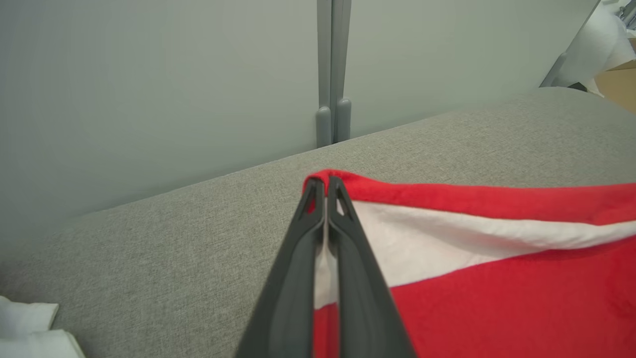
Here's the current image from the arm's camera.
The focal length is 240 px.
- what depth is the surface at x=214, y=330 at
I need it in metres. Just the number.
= 0.144
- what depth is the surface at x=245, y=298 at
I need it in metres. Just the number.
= 0.157
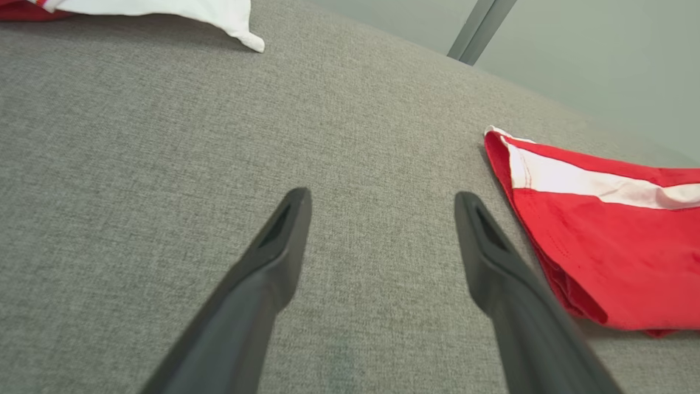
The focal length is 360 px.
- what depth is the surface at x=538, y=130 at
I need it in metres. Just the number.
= 0.323
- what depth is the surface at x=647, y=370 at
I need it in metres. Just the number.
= 0.186
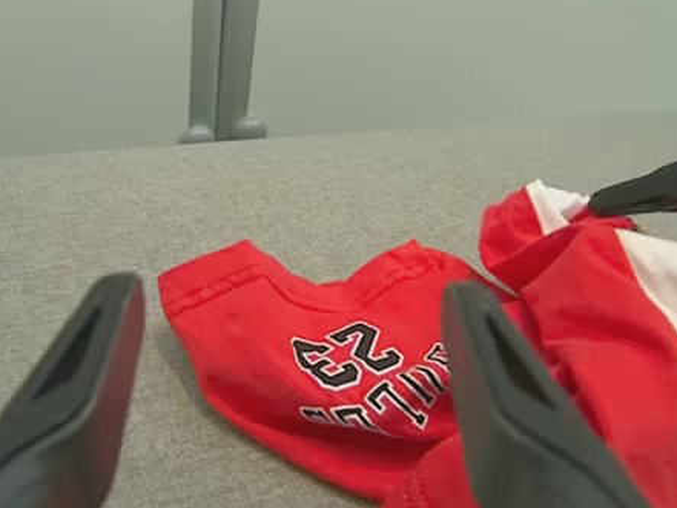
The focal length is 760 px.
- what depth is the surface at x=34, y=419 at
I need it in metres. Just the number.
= 0.078
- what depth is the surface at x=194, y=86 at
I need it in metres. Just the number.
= 0.752
